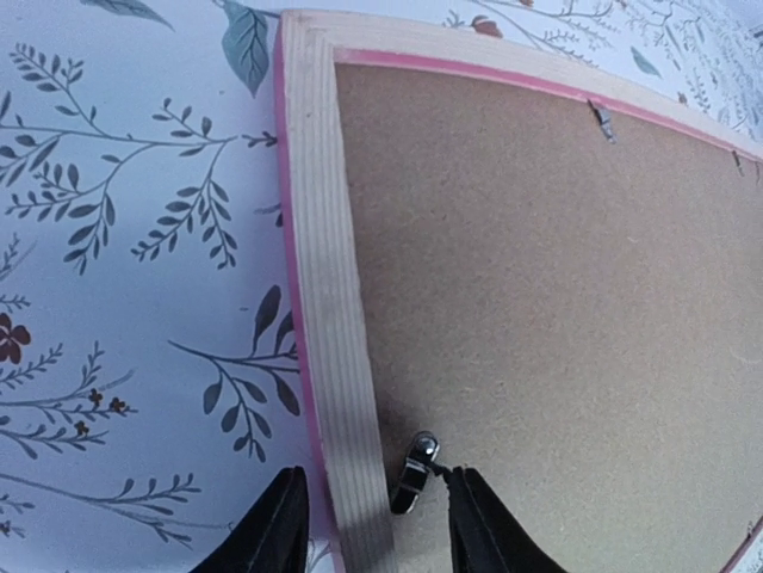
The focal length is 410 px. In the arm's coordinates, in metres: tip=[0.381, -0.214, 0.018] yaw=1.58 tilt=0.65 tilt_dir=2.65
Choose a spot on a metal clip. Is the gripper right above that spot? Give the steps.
Metal clip: at (414, 472)
Where the gripper would land: (370, 477)
Error right in the image ≈ 0.015 m
Error up in the image ≈ -0.001 m
Image right, in the arm's axes = (cos(yaw), sin(yaw)) = (cos(1.58), sin(1.58)) = (-0.009, 1.000)
Image up, in the arm's axes = (-sin(yaw), cos(yaw)) = (-1.000, -0.009)
Move = error right × image right + error up × image up = 0.015 × (-0.009, 1.000) + (-0.001) × (-1.000, -0.009) = (0.001, 0.015) m
Target = tip + move = (0.381, -0.214) + (0.001, 0.015) = (0.382, -0.199) m
Distance to move = √(0.001² + 0.015²) = 0.015 m
Lined up (within 0.02 m)? 0.015 < 0.02, so yes
